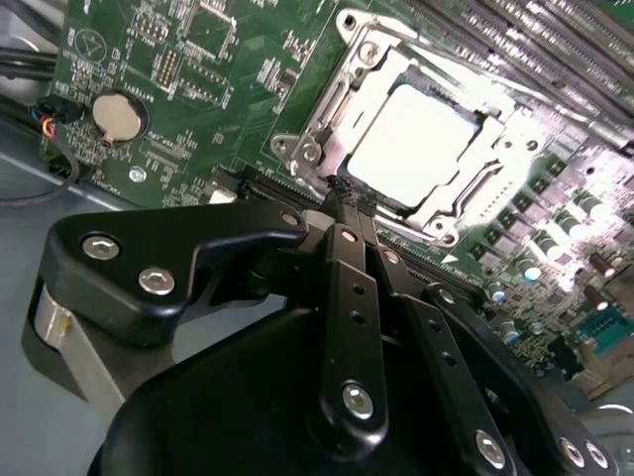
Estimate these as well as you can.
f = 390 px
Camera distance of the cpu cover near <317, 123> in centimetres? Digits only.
16.3

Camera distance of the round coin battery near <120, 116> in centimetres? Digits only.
16.4

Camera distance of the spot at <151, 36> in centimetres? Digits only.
15.3

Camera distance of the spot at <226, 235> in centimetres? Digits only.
9.3

